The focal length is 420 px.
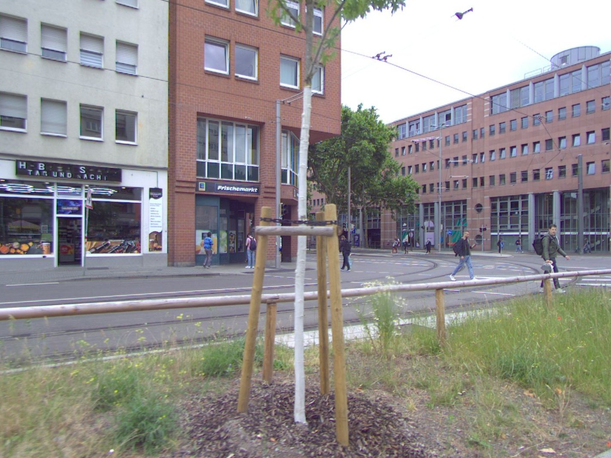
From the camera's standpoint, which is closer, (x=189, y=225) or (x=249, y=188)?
(x=189, y=225)

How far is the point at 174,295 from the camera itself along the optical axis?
404 inches

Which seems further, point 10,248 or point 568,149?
point 568,149

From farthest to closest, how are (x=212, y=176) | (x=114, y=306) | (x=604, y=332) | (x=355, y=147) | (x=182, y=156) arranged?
(x=355, y=147) → (x=212, y=176) → (x=182, y=156) → (x=114, y=306) → (x=604, y=332)

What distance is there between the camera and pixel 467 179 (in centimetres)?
5959

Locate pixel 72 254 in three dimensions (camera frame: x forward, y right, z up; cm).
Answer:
(2061, -1176, -123)

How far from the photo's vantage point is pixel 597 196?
50.0 meters

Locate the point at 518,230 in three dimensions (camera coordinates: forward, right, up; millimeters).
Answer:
(54228, 26086, -205)

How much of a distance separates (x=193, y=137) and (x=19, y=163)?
293 inches

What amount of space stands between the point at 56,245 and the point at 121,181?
5172mm

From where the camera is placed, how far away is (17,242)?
53.4 ft

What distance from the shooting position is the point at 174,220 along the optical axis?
65.3ft

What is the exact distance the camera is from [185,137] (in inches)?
788

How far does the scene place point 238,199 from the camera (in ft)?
83.3

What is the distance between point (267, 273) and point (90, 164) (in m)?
8.86

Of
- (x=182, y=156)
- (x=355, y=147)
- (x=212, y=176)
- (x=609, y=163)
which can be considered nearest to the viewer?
(x=182, y=156)

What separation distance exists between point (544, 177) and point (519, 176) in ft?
28.3

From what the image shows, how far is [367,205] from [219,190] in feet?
151

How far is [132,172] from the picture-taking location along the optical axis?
18.7 m

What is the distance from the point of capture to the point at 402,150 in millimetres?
69238

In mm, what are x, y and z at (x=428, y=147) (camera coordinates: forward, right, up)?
(65071, 18252, 11745)

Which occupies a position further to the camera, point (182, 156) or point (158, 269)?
point (182, 156)

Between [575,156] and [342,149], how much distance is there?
24.5 meters
